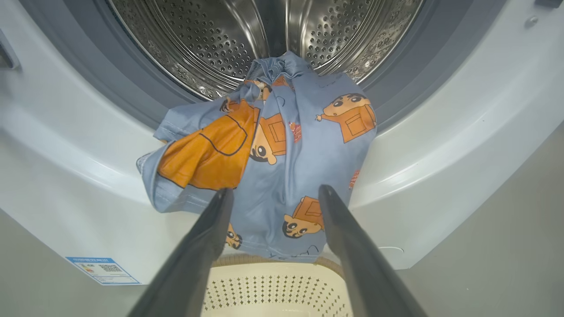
I'd like to know the distance between the spot at pixel column 82, row 158 and the spot at pixel column 259, row 253.
A. 19.1 centimeters
B. 33.6 centimeters
C. 10.9 centimeters
A. 19.1 centimeters

Would you say the spot at pixel column 247, row 267 lies more than 10 centimeters from where the camera is?
A. Yes
B. No
A. Yes

Under 10 centimeters from the camera, the spot at pixel column 180, row 134?
A. Yes
B. No
B. No

Which is closer to where the photo was taken from, the spot at pixel column 259, row 253 or the spot at pixel column 129, row 264?
A. the spot at pixel column 259, row 253
B. the spot at pixel column 129, row 264
A. the spot at pixel column 259, row 253

Could you check if the spot at pixel column 105, row 133 is closer to the camera than 8.5 centimeters?
A. Yes
B. No
B. No

I'd like the distance from the camera to the spot at pixel column 82, row 158.
A. 19.5 centimeters
B. 30.5 centimeters
A. 19.5 centimeters

i need the depth for the spot at pixel column 175, row 189
A. 17.0 centimeters
B. 25.1 centimeters
A. 17.0 centimeters

